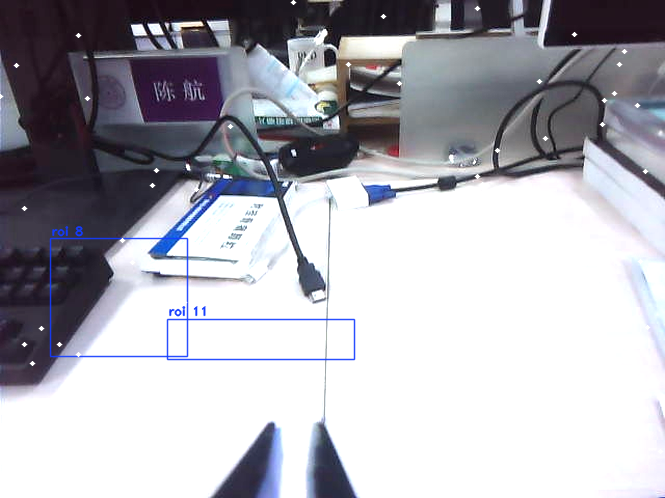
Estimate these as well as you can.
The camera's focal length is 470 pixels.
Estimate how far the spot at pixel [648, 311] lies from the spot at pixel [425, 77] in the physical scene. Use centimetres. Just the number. 38.6
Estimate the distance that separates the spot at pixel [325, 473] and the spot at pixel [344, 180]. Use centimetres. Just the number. 52.9
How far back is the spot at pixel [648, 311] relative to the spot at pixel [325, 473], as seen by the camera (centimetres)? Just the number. 29.7
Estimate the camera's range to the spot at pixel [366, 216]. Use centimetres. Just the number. 54.1
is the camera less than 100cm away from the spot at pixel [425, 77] Yes.
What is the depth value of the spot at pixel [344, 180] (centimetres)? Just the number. 59.7
